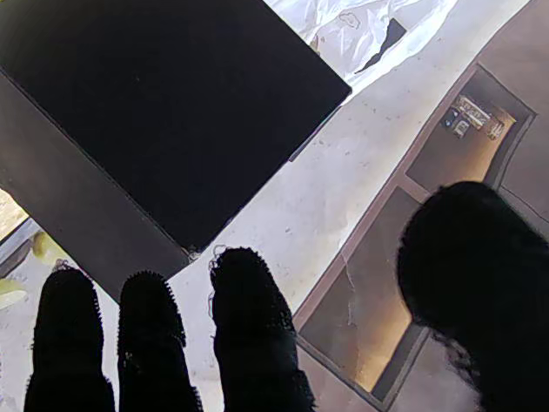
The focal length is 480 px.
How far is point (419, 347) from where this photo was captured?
2.084 ft

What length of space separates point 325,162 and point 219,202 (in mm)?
543

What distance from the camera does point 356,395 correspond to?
1.894ft

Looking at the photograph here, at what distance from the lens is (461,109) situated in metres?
0.924

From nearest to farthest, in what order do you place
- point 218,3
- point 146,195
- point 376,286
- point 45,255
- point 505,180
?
point 146,195 < point 218,3 < point 45,255 < point 376,286 < point 505,180

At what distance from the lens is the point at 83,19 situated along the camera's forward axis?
0.713 ft

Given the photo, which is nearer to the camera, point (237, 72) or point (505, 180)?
point (237, 72)

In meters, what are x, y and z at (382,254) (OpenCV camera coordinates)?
(0.146, 0.070, 0.698)

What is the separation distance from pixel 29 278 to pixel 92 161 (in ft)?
1.296

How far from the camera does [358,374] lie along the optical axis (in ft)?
1.950

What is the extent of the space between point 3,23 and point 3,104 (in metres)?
0.036

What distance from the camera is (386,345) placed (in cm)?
62.6

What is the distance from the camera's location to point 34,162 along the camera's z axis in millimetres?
238

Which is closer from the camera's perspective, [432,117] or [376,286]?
[376,286]

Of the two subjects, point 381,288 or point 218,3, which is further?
point 381,288

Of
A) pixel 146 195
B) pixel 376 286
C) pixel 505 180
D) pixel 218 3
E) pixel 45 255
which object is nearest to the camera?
pixel 146 195

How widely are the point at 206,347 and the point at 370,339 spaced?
221 mm

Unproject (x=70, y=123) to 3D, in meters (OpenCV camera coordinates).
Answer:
(-0.088, -0.036, 0.197)

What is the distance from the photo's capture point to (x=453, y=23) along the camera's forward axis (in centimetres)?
103.4

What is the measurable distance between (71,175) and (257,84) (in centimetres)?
10.4

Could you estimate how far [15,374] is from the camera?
0.468 meters

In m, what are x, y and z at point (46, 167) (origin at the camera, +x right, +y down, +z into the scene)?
(-0.117, -0.020, 0.232)

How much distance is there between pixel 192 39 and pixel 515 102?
87.9 centimetres
